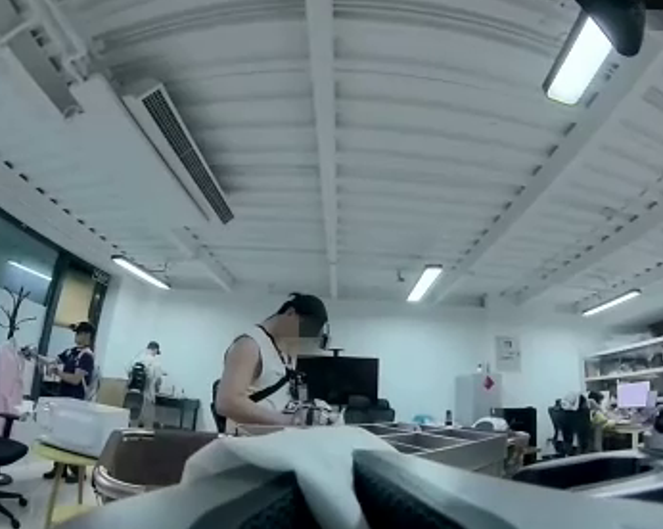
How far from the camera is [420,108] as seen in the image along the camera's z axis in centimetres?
218.5

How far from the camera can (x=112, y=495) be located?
0.287 m

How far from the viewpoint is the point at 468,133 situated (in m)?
2.308

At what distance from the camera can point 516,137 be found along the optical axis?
224.5cm

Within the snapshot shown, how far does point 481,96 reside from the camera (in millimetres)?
2007
